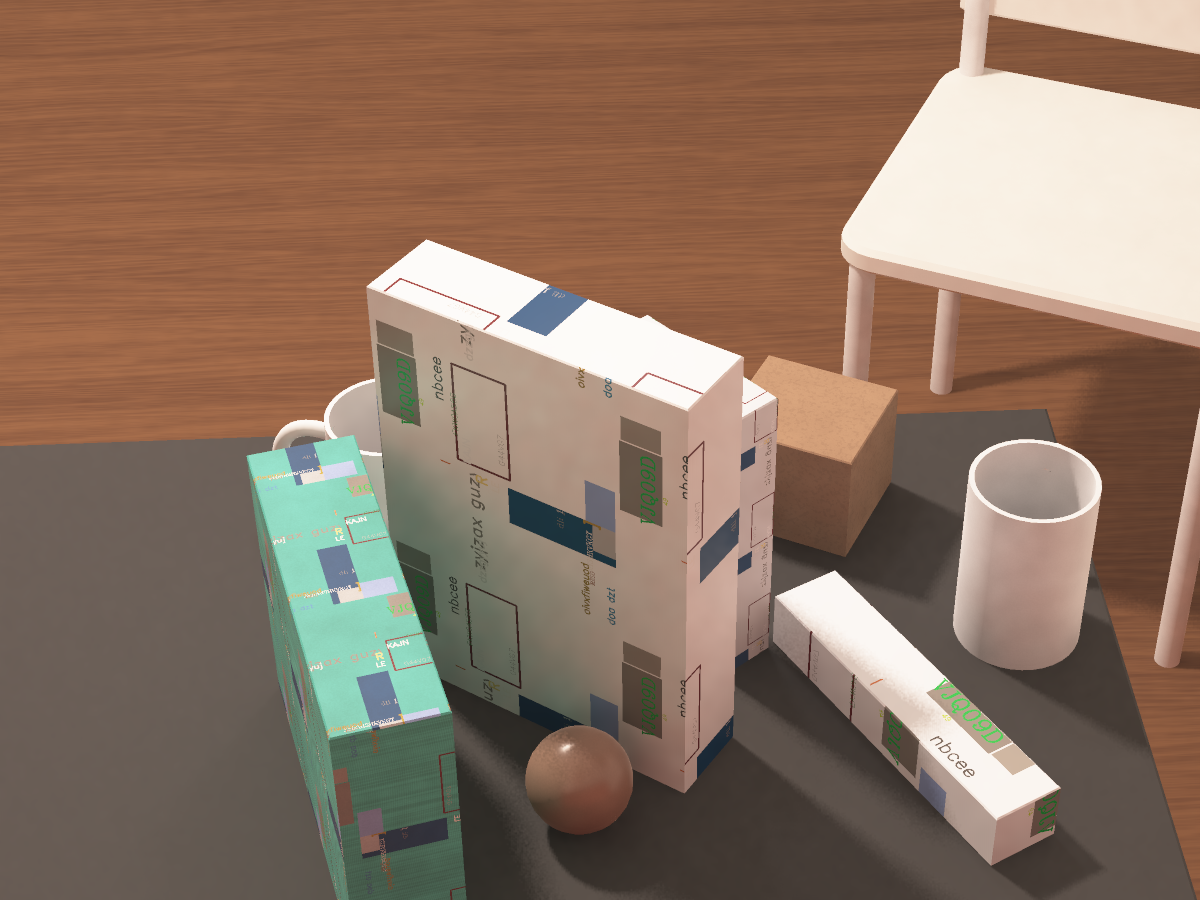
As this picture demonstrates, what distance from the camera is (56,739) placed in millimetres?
1298

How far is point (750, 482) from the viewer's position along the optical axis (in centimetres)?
125.2

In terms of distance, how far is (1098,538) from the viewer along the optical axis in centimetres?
275.5

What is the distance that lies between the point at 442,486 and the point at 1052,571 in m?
0.339

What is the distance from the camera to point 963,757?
4.025 feet

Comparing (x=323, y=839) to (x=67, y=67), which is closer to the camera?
(x=323, y=839)

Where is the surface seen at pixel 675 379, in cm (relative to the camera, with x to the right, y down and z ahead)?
(3.6, -3.4, 111.3)

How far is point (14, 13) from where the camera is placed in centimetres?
381.0

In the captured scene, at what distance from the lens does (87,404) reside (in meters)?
2.988

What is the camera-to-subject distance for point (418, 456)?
123.0 centimetres

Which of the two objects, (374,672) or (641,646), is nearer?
(374,672)

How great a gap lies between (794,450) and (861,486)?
52 mm

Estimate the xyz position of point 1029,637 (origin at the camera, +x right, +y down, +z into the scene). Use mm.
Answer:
(241, 105, 1313)

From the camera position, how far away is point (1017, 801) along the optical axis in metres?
1.202

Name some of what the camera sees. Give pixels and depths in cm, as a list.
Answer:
- box (357,678): 108.9 cm

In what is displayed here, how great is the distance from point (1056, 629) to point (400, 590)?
0.397 meters

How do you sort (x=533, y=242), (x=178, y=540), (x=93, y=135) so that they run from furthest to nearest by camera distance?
1. (x=93, y=135)
2. (x=533, y=242)
3. (x=178, y=540)

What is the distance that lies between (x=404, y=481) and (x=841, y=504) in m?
0.281
